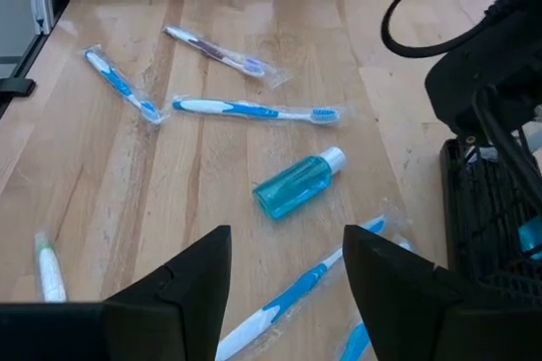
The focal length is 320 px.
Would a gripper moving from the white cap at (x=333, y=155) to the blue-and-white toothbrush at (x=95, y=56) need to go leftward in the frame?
yes
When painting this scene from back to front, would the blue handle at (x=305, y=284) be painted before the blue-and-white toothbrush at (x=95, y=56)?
no
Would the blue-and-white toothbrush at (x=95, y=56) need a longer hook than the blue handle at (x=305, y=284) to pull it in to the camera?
yes
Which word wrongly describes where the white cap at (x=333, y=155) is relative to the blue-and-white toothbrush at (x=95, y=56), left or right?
left
